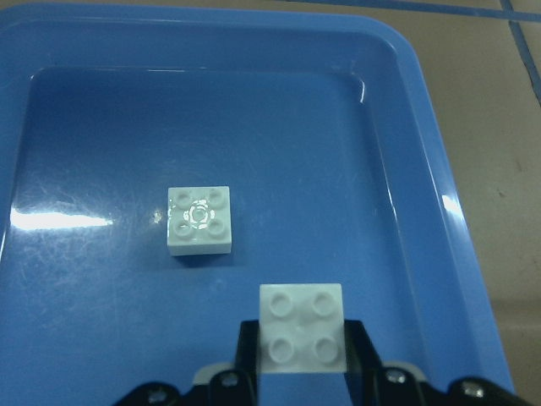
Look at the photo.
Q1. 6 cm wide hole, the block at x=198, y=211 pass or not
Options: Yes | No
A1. Yes

